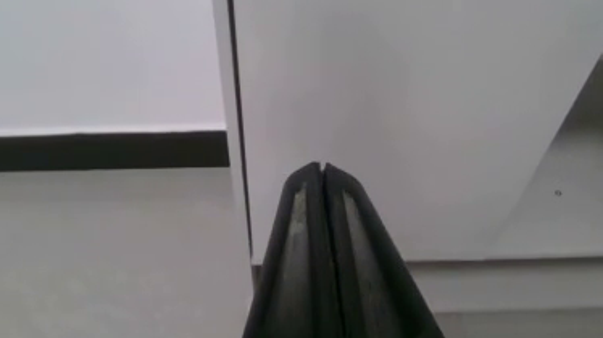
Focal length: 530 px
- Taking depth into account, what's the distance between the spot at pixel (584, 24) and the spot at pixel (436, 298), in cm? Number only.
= 37.7
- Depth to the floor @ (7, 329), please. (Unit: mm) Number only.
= 579
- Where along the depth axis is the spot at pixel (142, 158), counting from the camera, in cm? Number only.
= 71.5
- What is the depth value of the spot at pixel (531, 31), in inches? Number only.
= 12.8
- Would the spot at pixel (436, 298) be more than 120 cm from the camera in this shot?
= Nope
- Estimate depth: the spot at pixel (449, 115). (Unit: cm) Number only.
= 37.0
